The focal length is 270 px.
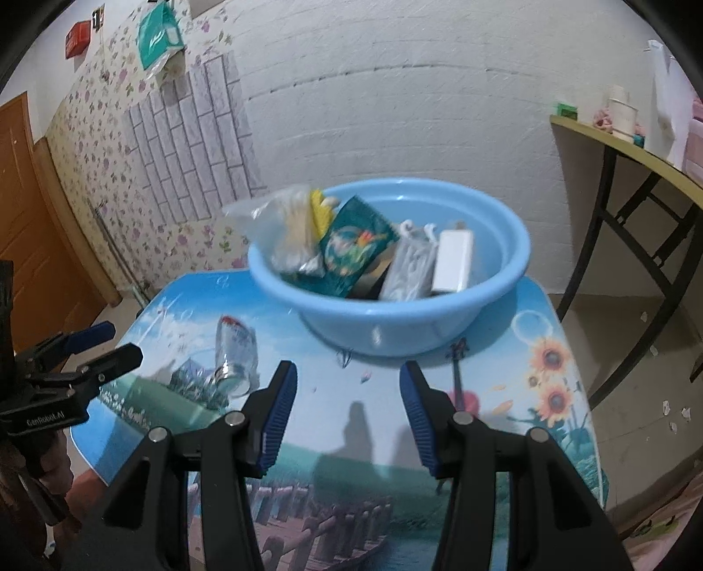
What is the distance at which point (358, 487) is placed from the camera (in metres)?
0.149

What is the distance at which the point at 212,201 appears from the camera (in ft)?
2.882

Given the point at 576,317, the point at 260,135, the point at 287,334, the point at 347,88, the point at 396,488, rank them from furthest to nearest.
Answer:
the point at 576,317 > the point at 260,135 > the point at 347,88 > the point at 287,334 > the point at 396,488

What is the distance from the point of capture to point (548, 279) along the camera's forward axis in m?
0.813

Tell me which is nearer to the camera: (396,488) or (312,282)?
(396,488)

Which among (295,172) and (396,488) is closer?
(396,488)

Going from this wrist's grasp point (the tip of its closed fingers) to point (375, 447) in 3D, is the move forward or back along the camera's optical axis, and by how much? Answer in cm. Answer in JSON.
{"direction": "forward", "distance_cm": 4.2}

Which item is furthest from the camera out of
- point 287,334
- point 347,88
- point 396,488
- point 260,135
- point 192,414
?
point 260,135

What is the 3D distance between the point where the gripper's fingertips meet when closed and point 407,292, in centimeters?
6.4

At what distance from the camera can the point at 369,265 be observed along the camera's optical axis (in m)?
0.192

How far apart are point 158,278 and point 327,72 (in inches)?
53.63

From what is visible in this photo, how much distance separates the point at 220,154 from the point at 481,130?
2.668 feet

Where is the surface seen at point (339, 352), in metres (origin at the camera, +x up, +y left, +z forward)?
(-0.053, 0.009, 0.246)

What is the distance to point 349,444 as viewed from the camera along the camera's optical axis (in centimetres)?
17.6

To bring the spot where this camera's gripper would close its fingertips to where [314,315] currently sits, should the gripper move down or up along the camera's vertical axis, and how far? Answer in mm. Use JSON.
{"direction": "up", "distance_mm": 25}

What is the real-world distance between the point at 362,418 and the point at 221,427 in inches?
5.69

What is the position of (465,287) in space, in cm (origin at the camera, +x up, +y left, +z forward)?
(0.5, -7.5, 16.3)

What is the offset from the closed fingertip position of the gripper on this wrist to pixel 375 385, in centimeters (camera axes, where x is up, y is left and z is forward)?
(-3.8, -2.0, 8.4)

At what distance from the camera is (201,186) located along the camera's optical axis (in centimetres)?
83.7

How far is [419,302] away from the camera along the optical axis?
0.468 ft

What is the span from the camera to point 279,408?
8.4 cm

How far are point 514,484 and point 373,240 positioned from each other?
0.170 m

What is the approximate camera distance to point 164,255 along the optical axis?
1.126 metres

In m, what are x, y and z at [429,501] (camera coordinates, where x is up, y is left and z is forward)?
(-0.135, -0.052, 0.132)

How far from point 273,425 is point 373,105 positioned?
2.468ft

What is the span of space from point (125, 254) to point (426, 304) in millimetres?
1752

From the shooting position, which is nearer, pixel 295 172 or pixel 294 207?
pixel 294 207
